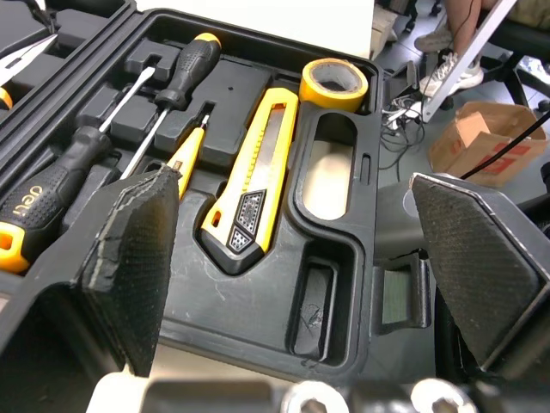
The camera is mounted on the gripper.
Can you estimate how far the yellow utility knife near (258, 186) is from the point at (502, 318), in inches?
Around 5.6 in.
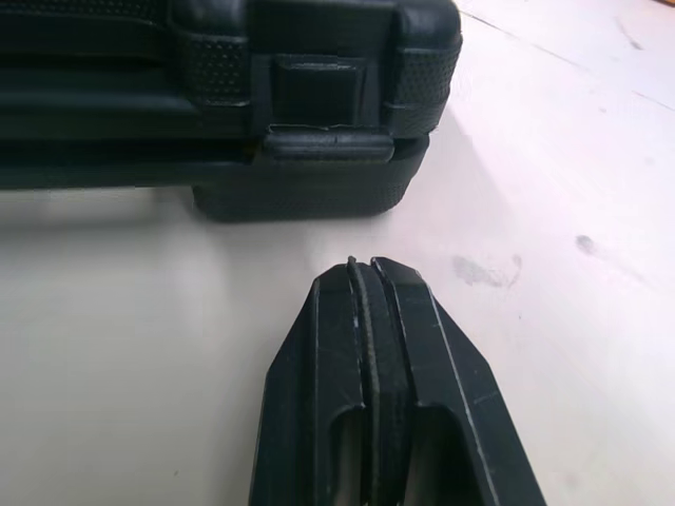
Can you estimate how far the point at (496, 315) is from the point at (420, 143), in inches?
Around 2.1 in.
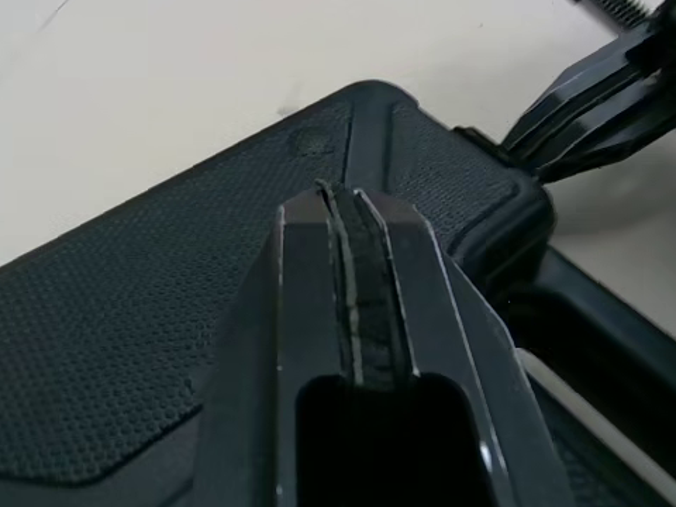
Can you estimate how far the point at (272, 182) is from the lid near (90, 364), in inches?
Around 2.3 in.
